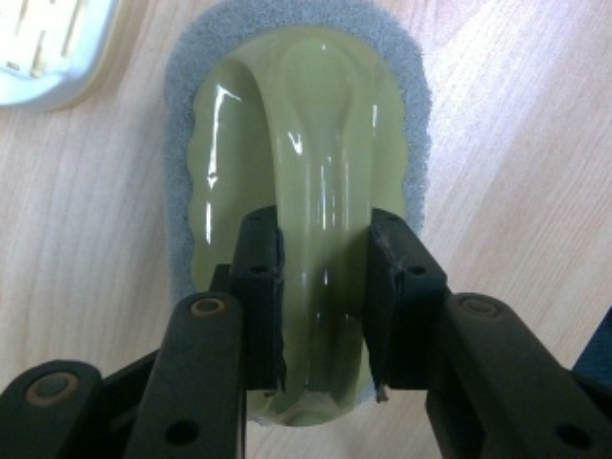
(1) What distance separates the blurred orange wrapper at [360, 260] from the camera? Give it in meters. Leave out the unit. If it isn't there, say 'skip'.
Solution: skip
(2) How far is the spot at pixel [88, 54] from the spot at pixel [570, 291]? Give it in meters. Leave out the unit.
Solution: 0.226
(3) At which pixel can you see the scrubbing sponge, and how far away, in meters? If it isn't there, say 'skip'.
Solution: [306, 144], 0.093 metres
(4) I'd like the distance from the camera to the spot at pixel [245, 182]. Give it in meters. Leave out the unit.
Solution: 0.116
